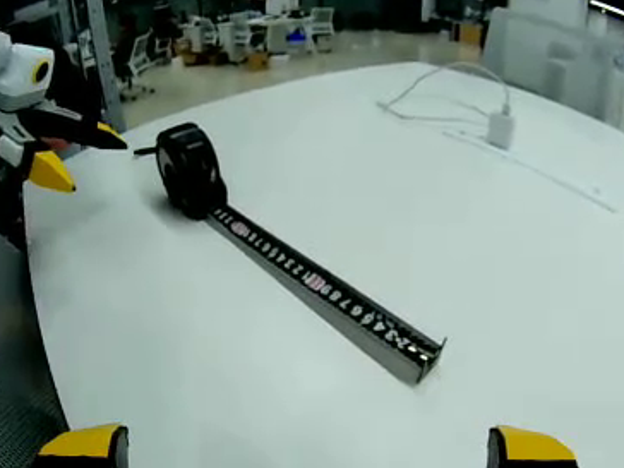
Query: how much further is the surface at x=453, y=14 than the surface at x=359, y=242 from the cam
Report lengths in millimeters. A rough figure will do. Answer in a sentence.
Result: The depth of the surface at x=453, y=14 exceeds that of the surface at x=359, y=242 by 4099 mm.
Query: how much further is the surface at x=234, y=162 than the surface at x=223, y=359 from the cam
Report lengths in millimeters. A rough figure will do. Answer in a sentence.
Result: The depth of the surface at x=234, y=162 exceeds that of the surface at x=223, y=359 by 215 mm.
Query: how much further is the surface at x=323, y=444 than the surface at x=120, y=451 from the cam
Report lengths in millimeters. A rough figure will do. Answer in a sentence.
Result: The depth of the surface at x=323, y=444 exceeds that of the surface at x=120, y=451 by 83 mm.
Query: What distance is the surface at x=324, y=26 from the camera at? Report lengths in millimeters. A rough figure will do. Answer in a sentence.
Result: The distance from the camera to the surface at x=324, y=26 is 4055 mm.
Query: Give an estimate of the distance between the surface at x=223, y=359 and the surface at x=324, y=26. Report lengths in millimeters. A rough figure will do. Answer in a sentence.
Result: The surface at x=223, y=359 and the surface at x=324, y=26 are 4701 mm apart.
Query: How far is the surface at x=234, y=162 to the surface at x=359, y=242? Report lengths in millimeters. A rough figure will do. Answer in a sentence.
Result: In the real scene, the surface at x=234, y=162 and the surface at x=359, y=242 are separated by 206 mm, point to point.
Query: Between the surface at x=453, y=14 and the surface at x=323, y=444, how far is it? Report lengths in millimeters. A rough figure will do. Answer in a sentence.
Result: Taking depth into account, the surface at x=323, y=444 and the surface at x=453, y=14 are 5823 mm apart.
